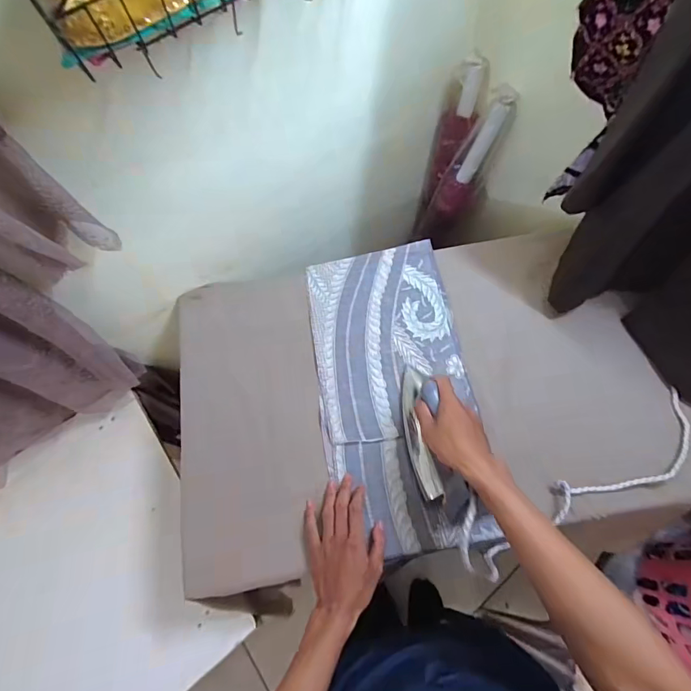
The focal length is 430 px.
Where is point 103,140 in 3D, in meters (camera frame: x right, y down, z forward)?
(-0.286, -0.243, 0.490)

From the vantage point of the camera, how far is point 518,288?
0.753 meters

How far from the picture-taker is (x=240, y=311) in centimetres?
79.3

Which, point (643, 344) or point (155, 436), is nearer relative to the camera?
point (643, 344)

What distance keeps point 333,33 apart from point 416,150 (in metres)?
0.331

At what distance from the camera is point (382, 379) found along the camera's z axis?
2.247 feet

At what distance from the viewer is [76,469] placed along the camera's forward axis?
788 millimetres

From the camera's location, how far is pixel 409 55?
2.299 feet

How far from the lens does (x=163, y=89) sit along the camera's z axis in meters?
0.496

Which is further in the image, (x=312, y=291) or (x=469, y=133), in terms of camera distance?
(x=469, y=133)

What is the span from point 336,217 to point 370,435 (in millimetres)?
438

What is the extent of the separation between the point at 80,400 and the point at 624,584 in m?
1.105

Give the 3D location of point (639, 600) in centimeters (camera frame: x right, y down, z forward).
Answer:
(56.6, 48.7, 86.4)

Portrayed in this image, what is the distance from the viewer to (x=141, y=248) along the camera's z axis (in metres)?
0.641

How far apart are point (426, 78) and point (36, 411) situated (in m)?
0.897

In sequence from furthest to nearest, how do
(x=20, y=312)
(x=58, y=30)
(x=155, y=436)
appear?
(x=155, y=436) → (x=20, y=312) → (x=58, y=30)

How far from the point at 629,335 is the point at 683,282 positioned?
0.136 metres

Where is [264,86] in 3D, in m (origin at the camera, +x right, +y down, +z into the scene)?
(-0.113, -0.360, 0.568)

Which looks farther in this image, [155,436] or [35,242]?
[155,436]

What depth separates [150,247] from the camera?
65.3 centimetres

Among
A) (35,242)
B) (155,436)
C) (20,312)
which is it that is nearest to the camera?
(35,242)

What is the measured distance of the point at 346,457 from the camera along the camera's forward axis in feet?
2.109

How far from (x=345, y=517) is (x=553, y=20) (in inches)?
31.91
